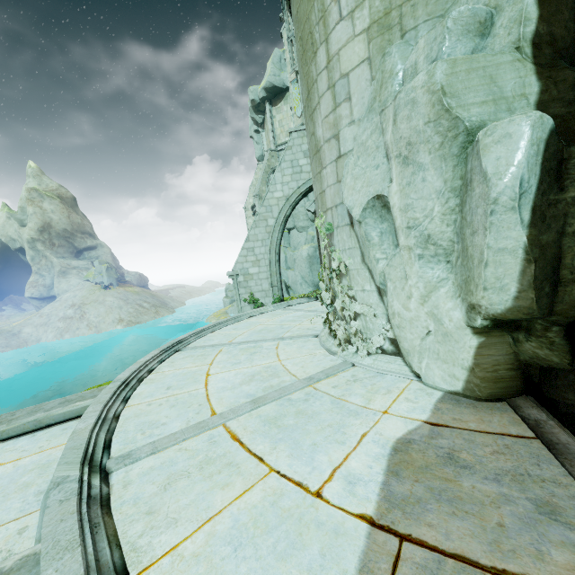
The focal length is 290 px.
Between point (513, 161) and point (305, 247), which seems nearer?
point (513, 161)

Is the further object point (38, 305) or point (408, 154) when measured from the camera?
point (38, 305)

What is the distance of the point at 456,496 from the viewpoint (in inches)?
87.2

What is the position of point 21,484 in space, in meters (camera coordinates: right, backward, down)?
(-2.95, -3.19, 2.19)

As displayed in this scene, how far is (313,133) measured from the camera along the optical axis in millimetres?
5703

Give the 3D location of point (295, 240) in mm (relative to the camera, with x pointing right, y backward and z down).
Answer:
(882, -33219, -5450)

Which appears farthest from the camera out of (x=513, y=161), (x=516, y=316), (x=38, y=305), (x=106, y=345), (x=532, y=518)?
(x=38, y=305)

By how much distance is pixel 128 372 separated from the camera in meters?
5.74

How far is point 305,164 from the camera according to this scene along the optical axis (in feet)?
42.2

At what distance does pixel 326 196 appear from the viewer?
5.55 meters

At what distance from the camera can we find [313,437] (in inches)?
125

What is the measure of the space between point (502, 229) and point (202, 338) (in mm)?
7812

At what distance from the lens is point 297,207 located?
31.9 meters

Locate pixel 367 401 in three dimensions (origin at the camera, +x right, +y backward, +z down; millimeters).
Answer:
(1047, -3785, 1496)

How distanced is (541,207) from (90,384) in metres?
42.7

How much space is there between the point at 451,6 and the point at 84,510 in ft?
21.6

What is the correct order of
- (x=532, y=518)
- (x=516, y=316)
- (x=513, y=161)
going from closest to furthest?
(x=532, y=518) < (x=513, y=161) < (x=516, y=316)

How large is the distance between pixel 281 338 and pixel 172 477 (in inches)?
181

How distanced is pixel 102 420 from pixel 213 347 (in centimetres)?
346

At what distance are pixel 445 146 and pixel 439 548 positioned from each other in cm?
341

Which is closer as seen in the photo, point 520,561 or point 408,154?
point 520,561

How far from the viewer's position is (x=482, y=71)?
2.82m

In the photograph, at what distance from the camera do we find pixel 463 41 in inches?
121
